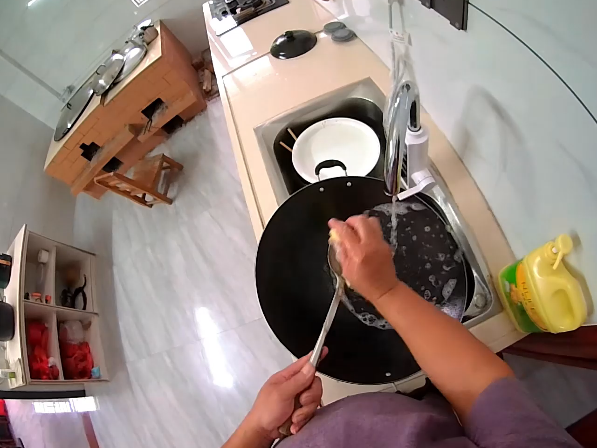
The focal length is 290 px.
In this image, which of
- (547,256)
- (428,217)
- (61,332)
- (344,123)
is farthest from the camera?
(61,332)

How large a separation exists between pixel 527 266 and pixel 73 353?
258.6 cm

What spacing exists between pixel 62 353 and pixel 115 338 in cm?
57.5

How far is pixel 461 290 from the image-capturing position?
54.9cm

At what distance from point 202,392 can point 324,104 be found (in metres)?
1.528

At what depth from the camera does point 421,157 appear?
1.770 ft

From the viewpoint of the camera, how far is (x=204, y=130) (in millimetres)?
2049

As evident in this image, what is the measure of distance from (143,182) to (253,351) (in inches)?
53.48

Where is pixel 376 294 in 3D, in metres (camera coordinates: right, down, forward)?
(0.123, 0.110, 0.433)

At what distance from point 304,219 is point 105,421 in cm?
241.2

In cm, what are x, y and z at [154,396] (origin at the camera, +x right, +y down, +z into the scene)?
(-97.3, 111.4, 147.5)

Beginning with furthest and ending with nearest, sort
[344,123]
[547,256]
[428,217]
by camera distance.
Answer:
[344,123]
[428,217]
[547,256]

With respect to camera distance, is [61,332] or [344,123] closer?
[344,123]

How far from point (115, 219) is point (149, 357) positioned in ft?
3.838

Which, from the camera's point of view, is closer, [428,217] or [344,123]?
[428,217]

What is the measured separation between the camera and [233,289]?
143.2cm

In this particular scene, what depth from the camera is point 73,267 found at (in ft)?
5.711

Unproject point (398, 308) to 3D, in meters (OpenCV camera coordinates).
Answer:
(0.156, 0.130, 0.417)

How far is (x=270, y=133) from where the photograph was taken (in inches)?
32.86

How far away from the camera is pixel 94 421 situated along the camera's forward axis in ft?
5.164

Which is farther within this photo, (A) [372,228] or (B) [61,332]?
(B) [61,332]

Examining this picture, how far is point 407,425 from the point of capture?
256 mm

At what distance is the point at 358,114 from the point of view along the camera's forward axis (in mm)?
774
